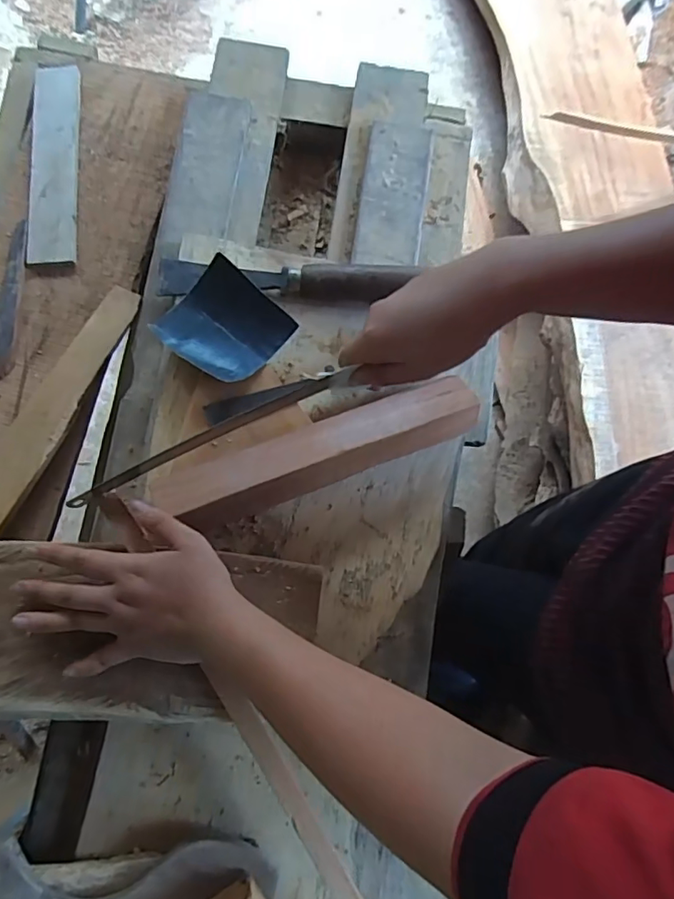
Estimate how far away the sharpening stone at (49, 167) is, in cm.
58.9
